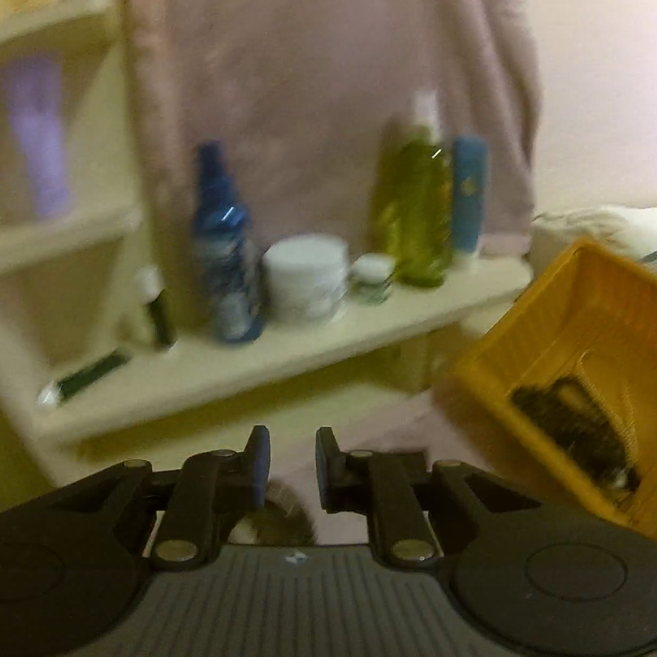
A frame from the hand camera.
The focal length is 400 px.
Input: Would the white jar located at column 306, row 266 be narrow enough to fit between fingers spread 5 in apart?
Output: yep
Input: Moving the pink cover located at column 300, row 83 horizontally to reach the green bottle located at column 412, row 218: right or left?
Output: right
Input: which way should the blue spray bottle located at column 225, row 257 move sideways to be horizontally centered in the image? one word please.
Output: right
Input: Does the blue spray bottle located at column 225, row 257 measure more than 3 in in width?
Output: nope
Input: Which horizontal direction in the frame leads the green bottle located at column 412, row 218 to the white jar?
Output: left
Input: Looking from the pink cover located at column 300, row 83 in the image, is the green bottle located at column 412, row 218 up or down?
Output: down
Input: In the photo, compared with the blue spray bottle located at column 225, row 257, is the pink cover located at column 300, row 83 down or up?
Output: up
